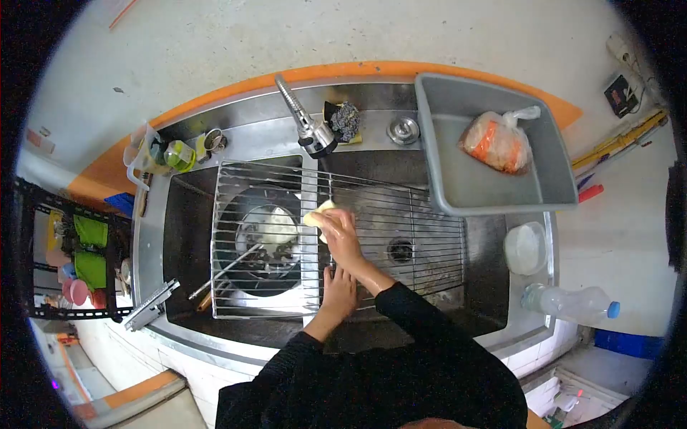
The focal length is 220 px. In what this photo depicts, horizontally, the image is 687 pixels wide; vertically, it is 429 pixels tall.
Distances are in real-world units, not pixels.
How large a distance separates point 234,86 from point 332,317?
61.4 cm

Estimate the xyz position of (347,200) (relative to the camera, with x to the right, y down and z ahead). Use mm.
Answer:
(-1, -58, 830)

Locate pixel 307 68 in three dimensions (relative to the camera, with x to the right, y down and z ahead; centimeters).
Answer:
(-9.8, -35.6, 43.8)

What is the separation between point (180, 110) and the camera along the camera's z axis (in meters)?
0.451

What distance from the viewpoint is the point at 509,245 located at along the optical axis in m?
0.465

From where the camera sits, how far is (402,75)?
1.513ft

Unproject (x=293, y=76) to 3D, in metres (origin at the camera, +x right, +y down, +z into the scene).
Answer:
(-0.134, -0.346, 0.451)

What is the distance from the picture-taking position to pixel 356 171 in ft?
2.592

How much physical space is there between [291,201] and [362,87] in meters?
0.486

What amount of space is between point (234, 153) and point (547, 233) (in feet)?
3.271

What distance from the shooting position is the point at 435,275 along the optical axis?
2.521ft

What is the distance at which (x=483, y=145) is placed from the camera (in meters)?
0.483

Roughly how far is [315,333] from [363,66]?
59.9 cm

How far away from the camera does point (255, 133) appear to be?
571 millimetres

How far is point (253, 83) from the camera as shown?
0.453 m

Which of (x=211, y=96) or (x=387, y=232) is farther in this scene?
(x=387, y=232)

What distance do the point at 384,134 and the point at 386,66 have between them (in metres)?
0.186

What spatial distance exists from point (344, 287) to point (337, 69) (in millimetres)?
516

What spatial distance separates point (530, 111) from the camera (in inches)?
16.80
